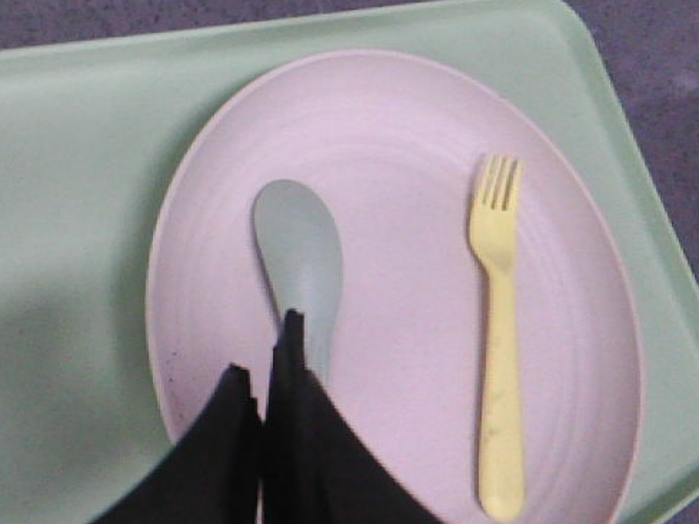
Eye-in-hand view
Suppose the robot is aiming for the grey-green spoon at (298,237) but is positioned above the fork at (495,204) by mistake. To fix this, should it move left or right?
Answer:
left
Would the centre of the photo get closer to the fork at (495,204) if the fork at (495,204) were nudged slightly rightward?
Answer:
no
